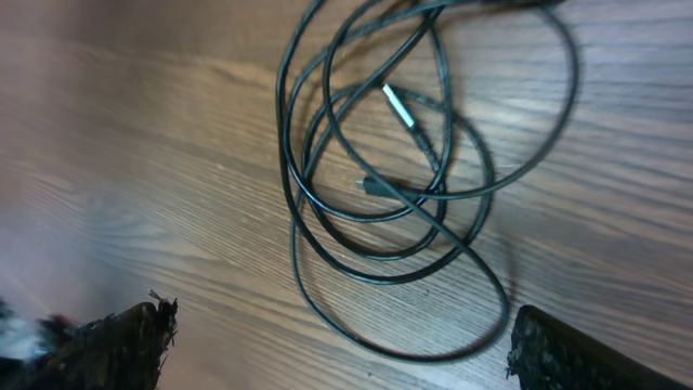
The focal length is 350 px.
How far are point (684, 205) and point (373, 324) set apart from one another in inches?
6.88

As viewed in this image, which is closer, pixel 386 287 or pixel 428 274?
pixel 428 274

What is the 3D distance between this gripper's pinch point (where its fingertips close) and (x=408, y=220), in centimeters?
12.8

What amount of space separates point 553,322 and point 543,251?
0.114 m

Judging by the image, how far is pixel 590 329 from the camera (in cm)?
17.4

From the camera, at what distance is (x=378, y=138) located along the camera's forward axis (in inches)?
8.55

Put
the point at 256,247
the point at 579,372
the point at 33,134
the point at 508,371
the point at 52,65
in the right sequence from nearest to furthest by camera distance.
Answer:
the point at 579,372 < the point at 508,371 < the point at 256,247 < the point at 52,65 < the point at 33,134

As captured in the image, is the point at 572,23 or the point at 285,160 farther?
the point at 285,160

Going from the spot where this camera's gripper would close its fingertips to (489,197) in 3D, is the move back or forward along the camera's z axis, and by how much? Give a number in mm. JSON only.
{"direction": "forward", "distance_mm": 93}

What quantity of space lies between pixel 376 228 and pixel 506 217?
77mm

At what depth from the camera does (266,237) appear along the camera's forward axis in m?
0.274

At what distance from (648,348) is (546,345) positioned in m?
0.132

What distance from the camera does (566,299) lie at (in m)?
0.177

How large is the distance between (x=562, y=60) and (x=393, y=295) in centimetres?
15.9

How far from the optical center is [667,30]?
14.6 cm

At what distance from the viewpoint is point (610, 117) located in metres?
0.159

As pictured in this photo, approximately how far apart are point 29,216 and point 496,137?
61.6 centimetres

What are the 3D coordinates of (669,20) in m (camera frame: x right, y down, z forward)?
(0.136, -0.072, 0.146)

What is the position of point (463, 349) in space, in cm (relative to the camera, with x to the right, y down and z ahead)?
(7.1, 9.2, 20.7)

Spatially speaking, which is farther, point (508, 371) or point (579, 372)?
point (508, 371)

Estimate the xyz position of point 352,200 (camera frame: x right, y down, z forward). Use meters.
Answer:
(0.006, 0.005, 0.232)

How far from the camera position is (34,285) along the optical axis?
0.518m

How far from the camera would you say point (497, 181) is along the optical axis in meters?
0.187

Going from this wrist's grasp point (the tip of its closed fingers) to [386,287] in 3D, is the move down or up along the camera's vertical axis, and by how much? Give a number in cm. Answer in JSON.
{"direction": "down", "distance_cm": 2.6}

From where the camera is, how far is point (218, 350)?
0.322 metres

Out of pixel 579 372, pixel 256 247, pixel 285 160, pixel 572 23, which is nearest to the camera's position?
pixel 579 372

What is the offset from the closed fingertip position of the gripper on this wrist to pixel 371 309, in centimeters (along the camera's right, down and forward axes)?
(1.9, 4.3, 14.0)
